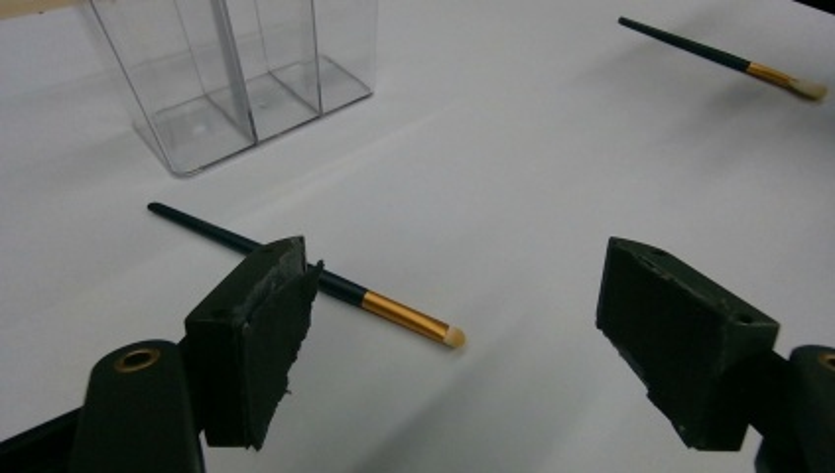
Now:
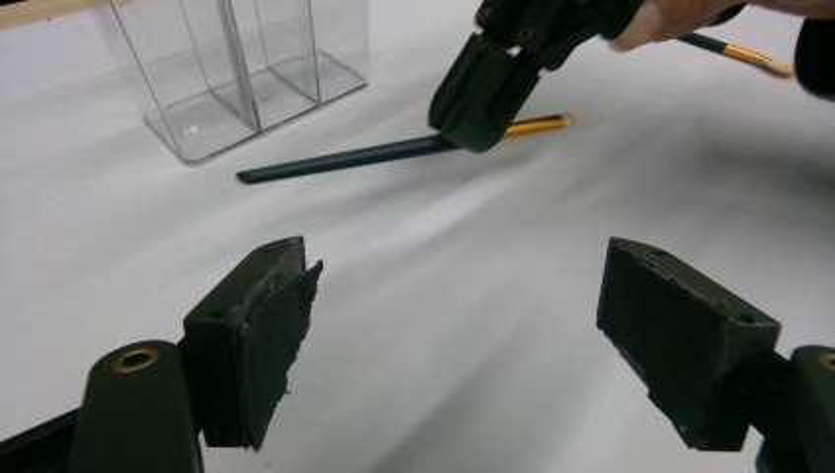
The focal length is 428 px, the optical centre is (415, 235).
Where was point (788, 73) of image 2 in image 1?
[816, 96]
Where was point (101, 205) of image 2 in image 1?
[80, 219]
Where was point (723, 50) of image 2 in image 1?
[746, 68]
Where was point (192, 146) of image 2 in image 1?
[182, 157]
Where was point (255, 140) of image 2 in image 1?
[250, 152]
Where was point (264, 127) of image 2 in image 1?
[261, 138]
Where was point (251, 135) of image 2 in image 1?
[246, 146]
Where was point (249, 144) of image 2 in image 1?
[244, 156]
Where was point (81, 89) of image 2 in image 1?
[68, 90]
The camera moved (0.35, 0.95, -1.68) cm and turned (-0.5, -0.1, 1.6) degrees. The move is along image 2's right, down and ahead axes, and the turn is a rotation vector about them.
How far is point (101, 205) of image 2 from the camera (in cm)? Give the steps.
Same point in image 1: (80, 219)
Lens distortion: small
Corrected for the turn = (80, 219) rotated by (0.5, 0.1, -1.6) degrees = (81, 225)
Parallax in x = 81 - 101 = -20 px
Pixels from centre = 81 - 415 = -334 px
Depth = (focal length × move right - pixels from centre × move ahead) / parallax = (428 × 0.35 - (-334) × (-1.68)) / (-20) = (149.8 - 561.12) / (-20) = -411.32 / (-20) = 20.6 cm
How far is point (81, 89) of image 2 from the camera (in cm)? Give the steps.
Same point in image 1: (68, 90)
Lens distortion: small
Corrected for the turn = (68, 90) rotated by (0.5, 0.1, -1.6) degrees = (64, 96)
Parallax in x = 64 - 81 = -17 px
Pixels from centre = 64 - 415 = -351 px
Depth = (focal length × move right - pixels from centre × move ahead) / parallax = (428 × 0.35 - (-351) × (-1.68)) / (-17) = (149.8 - 589.68) / (-17) = -439.88 / (-17) = 25.9 cm
